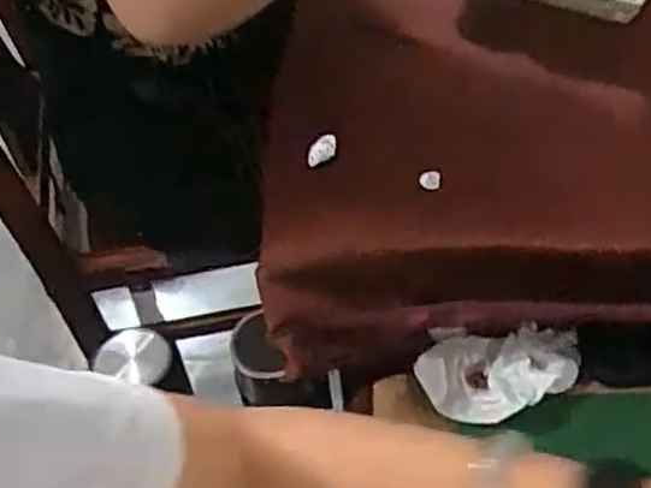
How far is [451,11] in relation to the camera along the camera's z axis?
0.628 m

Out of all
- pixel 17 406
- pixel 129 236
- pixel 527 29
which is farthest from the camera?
pixel 129 236

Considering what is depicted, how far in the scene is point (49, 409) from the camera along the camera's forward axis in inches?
11.54

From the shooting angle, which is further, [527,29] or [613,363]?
[527,29]

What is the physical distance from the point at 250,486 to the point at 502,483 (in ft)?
0.339

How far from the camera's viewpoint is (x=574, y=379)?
51.7 cm

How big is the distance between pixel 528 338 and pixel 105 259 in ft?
2.053

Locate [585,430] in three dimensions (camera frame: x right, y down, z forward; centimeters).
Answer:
(15.4, 11.1, 50.4)

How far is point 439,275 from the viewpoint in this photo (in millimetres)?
469

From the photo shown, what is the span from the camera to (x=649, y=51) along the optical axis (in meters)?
0.585

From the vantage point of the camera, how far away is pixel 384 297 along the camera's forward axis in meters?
0.472

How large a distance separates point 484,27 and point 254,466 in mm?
384

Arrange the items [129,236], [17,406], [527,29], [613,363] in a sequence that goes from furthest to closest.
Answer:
[129,236], [527,29], [613,363], [17,406]

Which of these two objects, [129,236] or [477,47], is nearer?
[477,47]

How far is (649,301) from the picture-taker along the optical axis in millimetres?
464

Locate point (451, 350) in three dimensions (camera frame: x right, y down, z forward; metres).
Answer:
(0.078, 0.066, 0.526)

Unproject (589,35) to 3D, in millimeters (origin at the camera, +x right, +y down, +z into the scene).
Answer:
(186, -147, 599)

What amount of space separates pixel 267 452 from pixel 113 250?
0.702m

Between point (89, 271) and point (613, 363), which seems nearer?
point (613, 363)

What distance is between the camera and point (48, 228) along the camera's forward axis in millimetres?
991

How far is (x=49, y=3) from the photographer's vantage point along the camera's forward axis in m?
0.816

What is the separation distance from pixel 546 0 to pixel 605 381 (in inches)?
11.27

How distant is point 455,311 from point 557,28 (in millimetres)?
248
